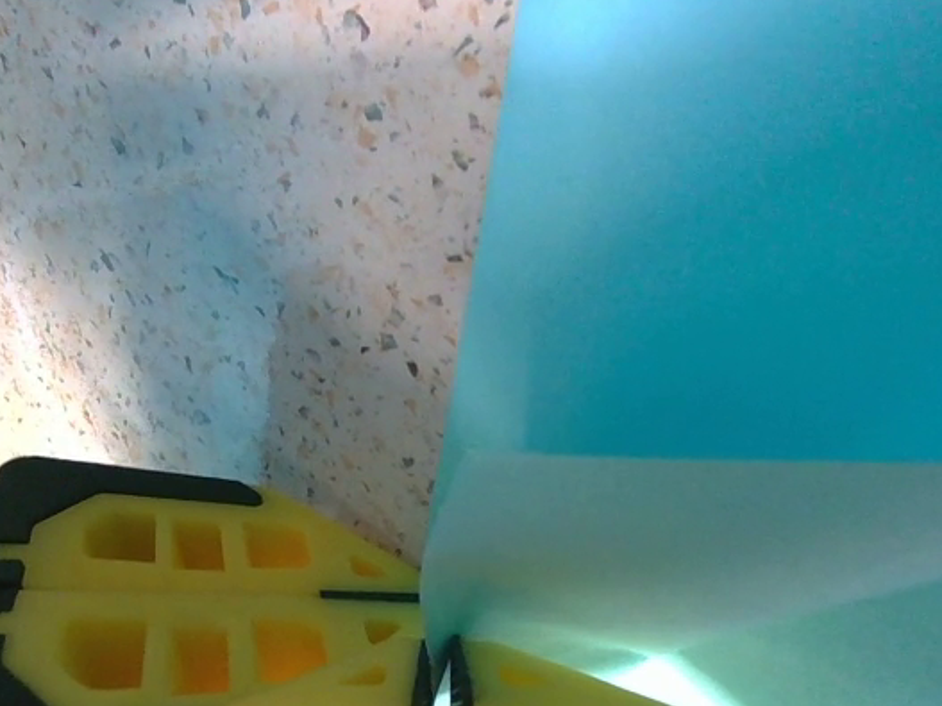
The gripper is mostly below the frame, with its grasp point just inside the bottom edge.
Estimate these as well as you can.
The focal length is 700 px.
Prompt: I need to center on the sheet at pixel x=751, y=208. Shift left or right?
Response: Easy: right.

